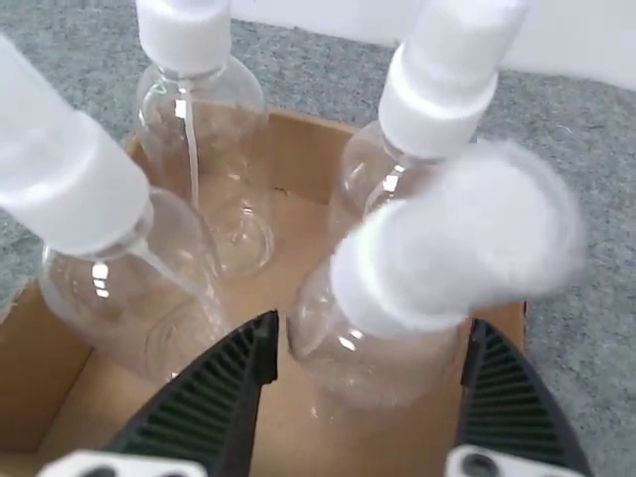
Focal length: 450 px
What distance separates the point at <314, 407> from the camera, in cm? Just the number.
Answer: 18.1
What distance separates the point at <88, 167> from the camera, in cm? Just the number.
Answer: 7.8
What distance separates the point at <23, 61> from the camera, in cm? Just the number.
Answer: 6.6
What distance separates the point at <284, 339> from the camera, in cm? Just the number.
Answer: 19.5
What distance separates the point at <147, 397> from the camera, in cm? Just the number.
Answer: 17.7
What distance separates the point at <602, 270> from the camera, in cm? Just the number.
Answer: 22.8
